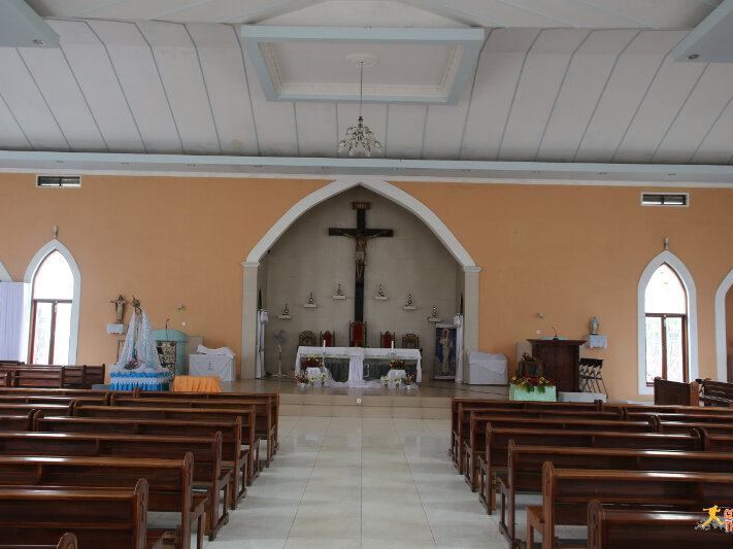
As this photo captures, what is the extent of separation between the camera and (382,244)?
15.2 meters

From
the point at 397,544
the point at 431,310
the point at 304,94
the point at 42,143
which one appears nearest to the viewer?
the point at 397,544

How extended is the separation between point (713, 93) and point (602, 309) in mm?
4772

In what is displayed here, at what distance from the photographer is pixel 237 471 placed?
4743 mm

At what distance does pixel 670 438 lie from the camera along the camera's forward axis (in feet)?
14.7

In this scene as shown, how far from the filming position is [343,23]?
8.13 metres

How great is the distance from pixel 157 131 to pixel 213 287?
3523mm

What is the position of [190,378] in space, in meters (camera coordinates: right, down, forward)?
(-2.70, 1.60, 9.04)

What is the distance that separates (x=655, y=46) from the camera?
9634mm

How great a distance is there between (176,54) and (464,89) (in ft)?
16.6

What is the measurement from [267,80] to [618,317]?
29.2 feet

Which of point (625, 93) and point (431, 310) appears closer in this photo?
point (625, 93)

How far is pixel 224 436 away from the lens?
189 inches

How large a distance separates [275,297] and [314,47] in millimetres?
7416

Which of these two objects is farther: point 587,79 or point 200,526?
point 587,79

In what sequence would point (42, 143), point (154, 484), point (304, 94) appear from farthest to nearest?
point (42, 143), point (304, 94), point (154, 484)

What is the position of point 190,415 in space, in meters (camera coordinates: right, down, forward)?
(-1.61, 1.29, 5.38)

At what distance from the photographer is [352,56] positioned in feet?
30.3

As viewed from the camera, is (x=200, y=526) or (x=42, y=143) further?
(x=42, y=143)

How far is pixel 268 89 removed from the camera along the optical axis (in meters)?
9.97

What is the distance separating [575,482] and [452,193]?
10443 mm

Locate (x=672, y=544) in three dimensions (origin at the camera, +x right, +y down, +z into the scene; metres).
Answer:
(1.25, 1.10, 2.45)

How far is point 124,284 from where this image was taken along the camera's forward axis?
13.0 meters
